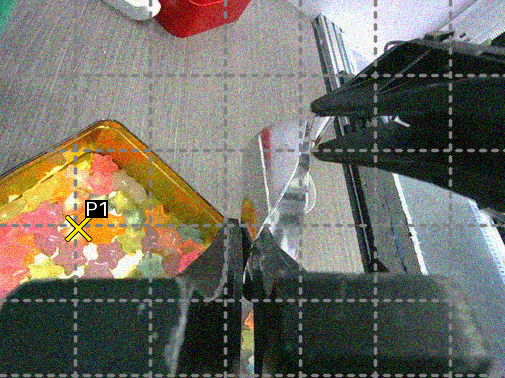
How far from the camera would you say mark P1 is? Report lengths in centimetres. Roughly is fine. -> I'd say 23 centimeters.
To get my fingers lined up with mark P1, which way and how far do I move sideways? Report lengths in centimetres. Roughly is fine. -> About 13 centimeters to the left, I think.
